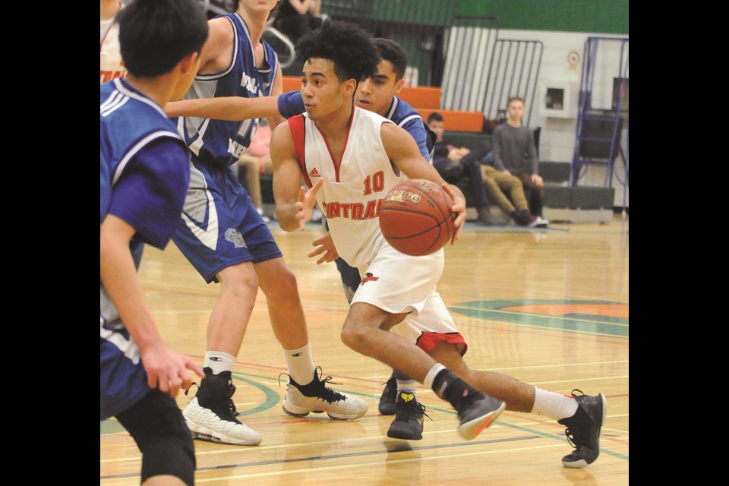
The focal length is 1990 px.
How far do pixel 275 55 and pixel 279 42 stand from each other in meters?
19.4

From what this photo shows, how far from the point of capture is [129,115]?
14.4ft

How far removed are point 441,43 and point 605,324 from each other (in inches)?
888

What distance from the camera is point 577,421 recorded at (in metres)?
7.24

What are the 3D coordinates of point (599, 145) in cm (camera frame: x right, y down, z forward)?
(417, -173, 3523)

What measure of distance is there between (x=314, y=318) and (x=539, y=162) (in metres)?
20.5

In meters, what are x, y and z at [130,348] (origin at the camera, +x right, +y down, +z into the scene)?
(-0.52, 0.23, 4.40)

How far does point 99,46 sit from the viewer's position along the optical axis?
361cm

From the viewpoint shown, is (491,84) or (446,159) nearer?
(446,159)

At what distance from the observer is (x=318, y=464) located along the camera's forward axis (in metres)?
6.96

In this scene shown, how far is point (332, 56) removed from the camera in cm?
777

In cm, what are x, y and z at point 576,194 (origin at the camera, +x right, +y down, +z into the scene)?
(341, -78, 3198)

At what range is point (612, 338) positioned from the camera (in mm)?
12417

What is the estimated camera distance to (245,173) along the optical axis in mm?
25814

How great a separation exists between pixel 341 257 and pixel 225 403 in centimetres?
108

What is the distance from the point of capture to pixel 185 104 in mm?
7614

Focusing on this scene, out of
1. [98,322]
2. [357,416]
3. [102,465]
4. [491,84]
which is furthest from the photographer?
[491,84]

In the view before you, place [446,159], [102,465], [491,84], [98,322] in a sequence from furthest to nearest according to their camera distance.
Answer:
1. [491,84]
2. [446,159]
3. [102,465]
4. [98,322]

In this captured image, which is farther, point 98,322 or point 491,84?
point 491,84

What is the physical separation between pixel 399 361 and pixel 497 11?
30796mm

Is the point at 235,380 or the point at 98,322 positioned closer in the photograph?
the point at 98,322

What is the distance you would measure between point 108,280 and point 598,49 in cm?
3219

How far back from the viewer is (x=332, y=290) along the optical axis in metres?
15.9
